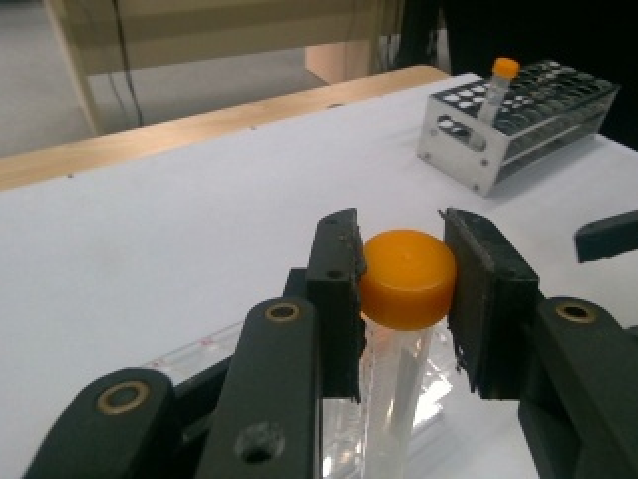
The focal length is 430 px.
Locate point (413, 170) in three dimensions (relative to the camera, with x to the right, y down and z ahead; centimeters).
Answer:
(10.5, -7.6, 47.3)

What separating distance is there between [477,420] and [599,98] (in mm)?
432

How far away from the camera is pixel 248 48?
1633 mm

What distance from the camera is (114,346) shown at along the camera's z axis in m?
0.303

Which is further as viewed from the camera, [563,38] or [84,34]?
[84,34]

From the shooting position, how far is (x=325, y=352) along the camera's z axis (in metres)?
0.084

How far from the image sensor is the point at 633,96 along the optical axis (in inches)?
38.38

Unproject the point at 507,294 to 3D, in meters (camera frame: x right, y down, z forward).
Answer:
(0.035, 0.010, 0.077)

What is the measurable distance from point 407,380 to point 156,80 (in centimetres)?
245.0

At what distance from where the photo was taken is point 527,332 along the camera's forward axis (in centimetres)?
7.7

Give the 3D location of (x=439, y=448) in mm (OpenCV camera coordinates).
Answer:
(72, 125, 252)

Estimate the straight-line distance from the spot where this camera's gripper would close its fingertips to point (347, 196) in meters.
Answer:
0.327

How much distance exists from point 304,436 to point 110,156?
526mm

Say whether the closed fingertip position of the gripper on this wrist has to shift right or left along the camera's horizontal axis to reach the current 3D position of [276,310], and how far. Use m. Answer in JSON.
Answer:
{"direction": "left", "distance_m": 0.027}

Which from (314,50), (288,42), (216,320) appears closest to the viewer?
(216,320)

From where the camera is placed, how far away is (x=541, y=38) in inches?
45.88

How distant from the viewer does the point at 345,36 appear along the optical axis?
5.827 feet

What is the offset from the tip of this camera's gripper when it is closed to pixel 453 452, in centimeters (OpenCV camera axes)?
(6.0, 12.4, 14.0)

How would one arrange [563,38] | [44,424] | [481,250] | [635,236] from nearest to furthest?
[481,250], [635,236], [44,424], [563,38]

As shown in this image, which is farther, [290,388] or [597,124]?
[597,124]

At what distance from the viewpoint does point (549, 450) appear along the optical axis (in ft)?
0.222

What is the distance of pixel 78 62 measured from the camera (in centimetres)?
142.4

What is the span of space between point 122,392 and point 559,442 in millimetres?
68

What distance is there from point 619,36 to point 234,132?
0.989m

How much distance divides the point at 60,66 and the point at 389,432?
2.745 m

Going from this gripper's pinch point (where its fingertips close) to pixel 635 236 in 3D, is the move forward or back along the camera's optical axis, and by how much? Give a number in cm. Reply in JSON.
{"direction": "forward", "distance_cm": 11.3}

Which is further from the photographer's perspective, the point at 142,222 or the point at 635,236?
the point at 142,222
